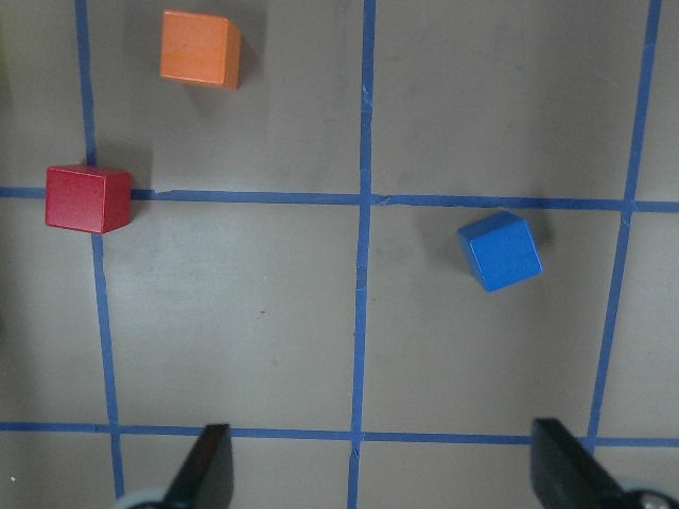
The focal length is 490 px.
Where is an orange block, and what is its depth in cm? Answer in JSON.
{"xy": [202, 42], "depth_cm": 37.1}
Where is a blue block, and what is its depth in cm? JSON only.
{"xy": [499, 246], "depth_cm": 40.3}
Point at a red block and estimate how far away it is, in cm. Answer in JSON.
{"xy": [88, 198], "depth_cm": 39.8}
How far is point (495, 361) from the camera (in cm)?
47.9
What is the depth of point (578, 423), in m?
0.493
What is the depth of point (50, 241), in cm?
45.8
